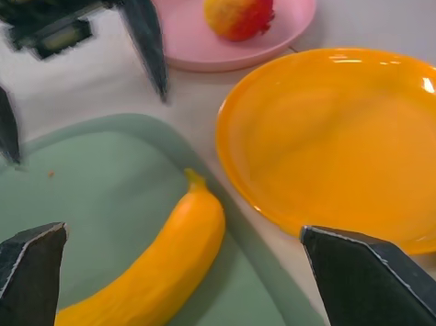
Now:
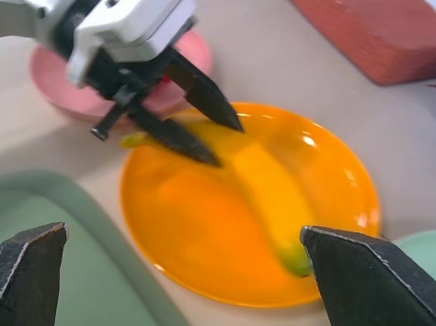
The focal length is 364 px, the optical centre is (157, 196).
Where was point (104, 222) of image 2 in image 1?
[196, 163]
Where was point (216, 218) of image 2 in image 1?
[314, 164]
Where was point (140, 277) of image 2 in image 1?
[231, 216]
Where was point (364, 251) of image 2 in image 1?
on the gripper
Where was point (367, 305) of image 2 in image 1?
on the gripper
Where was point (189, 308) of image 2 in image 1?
[280, 249]
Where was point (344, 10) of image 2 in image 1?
out of view
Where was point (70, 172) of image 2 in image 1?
[163, 116]
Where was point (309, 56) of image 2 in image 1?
out of view
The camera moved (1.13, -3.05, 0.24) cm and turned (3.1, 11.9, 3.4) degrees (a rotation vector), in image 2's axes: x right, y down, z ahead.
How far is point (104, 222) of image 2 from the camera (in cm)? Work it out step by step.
In image 1: (196, 163)
Lens distortion: small
Without the rotation = (196, 163) rotated by (-3.1, -11.9, -3.4) degrees = (119, 183)
Parallax in y = 183 - 222 = -39 px
Pixels from centre = 183 - 196 = -13 px
Depth = (focal length * move down - pixels from centre * move ahead) / parallax = (364 * (-3.05) - (-13) * 0.24) / (-39) = (-1110.2 - (-3.12)) / (-39) = -1107.08 / (-39) = 28.4 cm
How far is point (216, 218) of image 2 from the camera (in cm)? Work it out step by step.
In image 1: (314, 164)
Lens distortion: small
Without the rotation = (314, 164) rotated by (-3.1, -11.9, -3.4) degrees = (229, 179)
Parallax in y = 179 - 218 = -39 px
Pixels from centre = 179 - 196 = -17 px
Depth = (focal length * move down - pixels from centre * move ahead) / parallax = (364 * (-3.05) - (-17) * 0.24) / (-39) = (-1110.2 - (-4.08)) / (-39) = -1106.12 / (-39) = 28.4 cm
